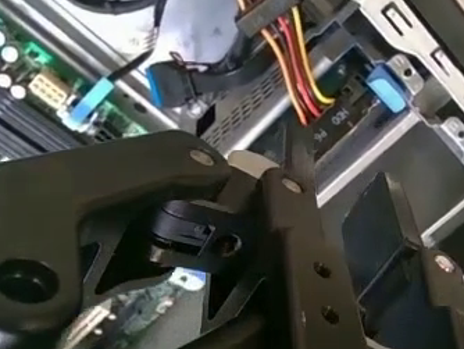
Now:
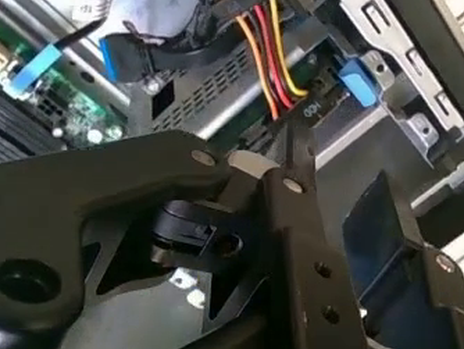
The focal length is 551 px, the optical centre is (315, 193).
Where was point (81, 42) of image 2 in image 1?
[132, 74]
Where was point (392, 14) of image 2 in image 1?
[413, 15]
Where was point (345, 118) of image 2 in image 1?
[377, 126]
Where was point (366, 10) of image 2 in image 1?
[386, 13]
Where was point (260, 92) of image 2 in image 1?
[289, 103]
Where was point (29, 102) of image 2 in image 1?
[87, 133]
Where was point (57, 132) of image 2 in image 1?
hidden
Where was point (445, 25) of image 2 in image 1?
out of view
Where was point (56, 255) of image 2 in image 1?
on the gripper
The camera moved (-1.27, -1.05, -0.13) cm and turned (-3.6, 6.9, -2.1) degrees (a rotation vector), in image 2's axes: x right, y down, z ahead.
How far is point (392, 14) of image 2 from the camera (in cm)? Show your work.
In image 1: (413, 15)
Lens distortion: small
Corrected for the turn = (413, 15) rotated by (3.6, -6.9, 2.1) degrees = (354, -19)
Shift in x = 354 - 392 = -38 px
Pixels from centre = 354 - 315 = 39 px
Depth = (focal length · move right - pixels from centre · move ahead) / shift = (551 · (-1.27) - 39 · (-0.13)) / (-38) = (-699.77 - (-5.07)) / (-38) = -694.7 / (-38) = 18.3 cm
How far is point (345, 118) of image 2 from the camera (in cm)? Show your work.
In image 1: (377, 126)
Lens distortion: small
Corrected for the turn = (377, 126) rotated by (3.6, -6.9, 2.1) degrees = (314, 92)
Shift in x = 314 - 345 = -31 px
Pixels from centre = 314 - 315 = -1 px
Depth = (focal length · move right - pixels from centre · move ahead) / shift = (551 · (-1.27) - (-1) · (-0.13)) / (-31) = (-699.77 - 0.13) / (-31) = -699.9 / (-31) = 22.6 cm
